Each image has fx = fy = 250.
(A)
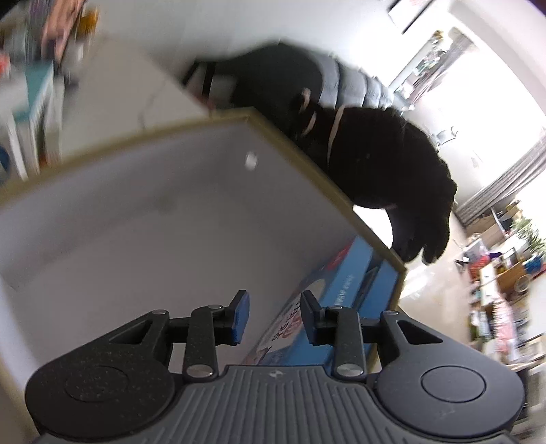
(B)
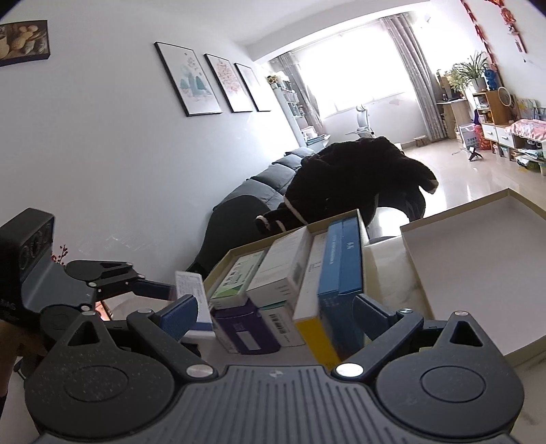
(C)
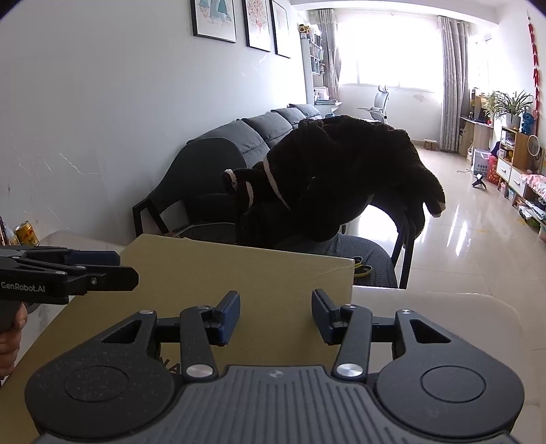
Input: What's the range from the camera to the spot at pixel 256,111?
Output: 78.9 in.
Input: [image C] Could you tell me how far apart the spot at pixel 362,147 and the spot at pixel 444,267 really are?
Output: 44.6 in.
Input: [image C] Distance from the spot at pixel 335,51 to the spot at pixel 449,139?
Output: 96.6 in.
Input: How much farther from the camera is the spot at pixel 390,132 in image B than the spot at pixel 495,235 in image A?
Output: 48.0 in.
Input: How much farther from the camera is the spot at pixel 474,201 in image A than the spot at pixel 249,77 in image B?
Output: 21.9 in.
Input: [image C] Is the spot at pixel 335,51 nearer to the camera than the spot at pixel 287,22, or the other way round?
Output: The spot at pixel 287,22.
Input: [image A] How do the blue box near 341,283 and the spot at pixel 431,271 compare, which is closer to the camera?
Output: The blue box near 341,283.
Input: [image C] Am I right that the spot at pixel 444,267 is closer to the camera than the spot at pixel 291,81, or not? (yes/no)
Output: Yes.
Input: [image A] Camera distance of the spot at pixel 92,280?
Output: 7.4 in.
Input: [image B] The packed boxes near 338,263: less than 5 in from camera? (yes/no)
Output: No.
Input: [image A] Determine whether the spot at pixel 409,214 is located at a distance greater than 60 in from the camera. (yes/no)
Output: No.
